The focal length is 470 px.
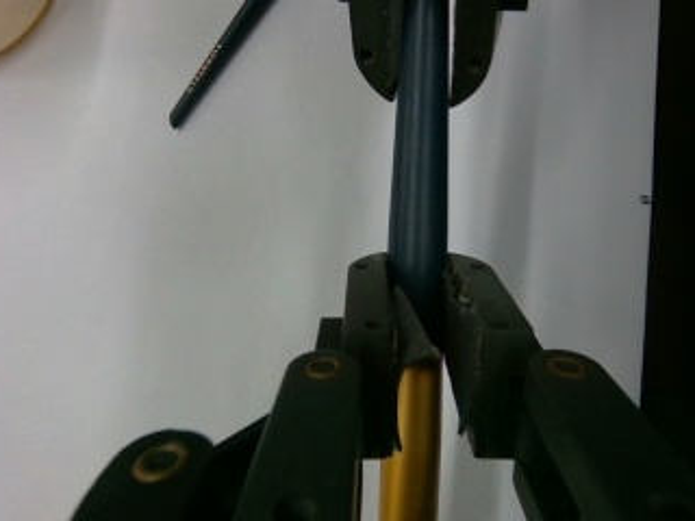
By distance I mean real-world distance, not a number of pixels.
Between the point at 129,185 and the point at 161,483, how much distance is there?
0.173 m

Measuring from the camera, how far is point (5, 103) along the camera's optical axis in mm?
225

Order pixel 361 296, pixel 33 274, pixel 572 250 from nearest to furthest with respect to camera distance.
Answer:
pixel 361 296 < pixel 572 250 < pixel 33 274

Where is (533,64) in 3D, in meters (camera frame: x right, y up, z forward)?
(0.066, 0.070, 0.162)

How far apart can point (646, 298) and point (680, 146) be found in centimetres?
7.5

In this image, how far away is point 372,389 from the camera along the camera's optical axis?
0.072 meters

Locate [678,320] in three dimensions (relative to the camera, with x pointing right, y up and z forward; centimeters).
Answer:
(11.6, -2.1, 15.7)

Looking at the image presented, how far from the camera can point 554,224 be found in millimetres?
152

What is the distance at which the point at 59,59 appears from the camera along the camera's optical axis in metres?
0.221

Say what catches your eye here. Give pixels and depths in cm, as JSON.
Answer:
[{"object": "dark blue pen", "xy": [418, 163], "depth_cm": 9.0}, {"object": "dark pencil", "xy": [216, 59], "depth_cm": 19.2}]

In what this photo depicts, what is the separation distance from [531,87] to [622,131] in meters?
0.034

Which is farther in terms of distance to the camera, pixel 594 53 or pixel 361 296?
pixel 594 53

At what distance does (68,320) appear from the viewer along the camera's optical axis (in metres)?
0.197

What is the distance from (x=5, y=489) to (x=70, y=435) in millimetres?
35

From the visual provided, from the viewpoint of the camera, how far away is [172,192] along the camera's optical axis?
7.62 inches

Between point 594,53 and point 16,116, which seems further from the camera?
point 16,116

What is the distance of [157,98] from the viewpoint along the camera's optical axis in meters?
0.203

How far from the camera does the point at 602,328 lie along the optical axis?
14.4cm
